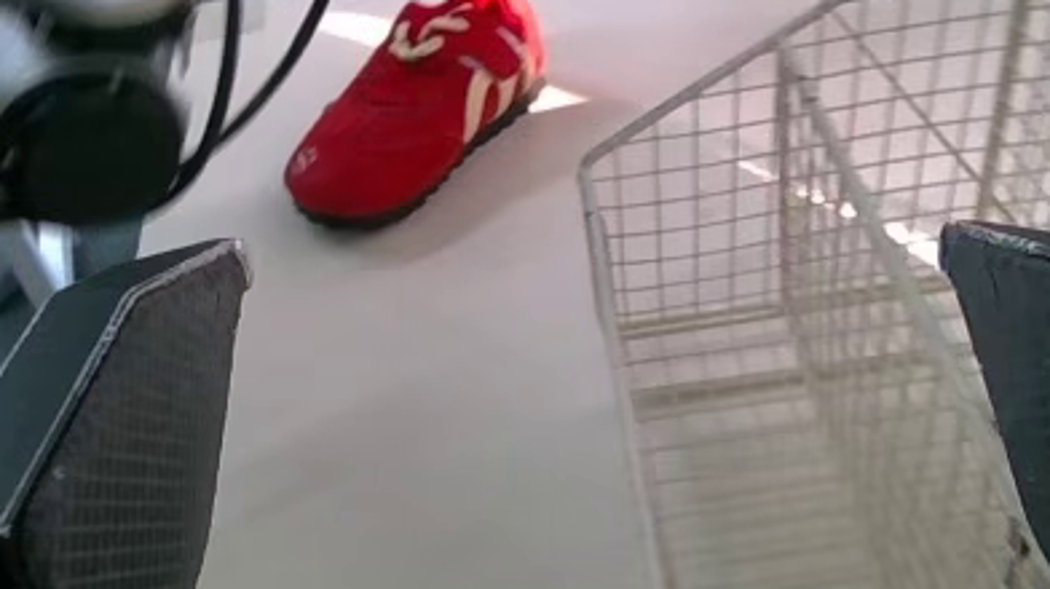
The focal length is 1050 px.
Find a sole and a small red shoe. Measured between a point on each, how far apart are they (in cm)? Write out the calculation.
Sole: pixel (523, 105), depth ≈ 54.2 cm
Small red shoe: pixel (459, 68), depth ≈ 50.4 cm
Offset across the image ≈ 3.3 cm
Depth offset = 54.2 - 50.4 = 3.8 cm
Distance = √(offset across the image² + depth offset²) = √(3.3² + 3.8²) = 5.0 cm
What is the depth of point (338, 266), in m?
0.482
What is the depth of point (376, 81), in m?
0.518
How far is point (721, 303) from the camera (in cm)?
42.9
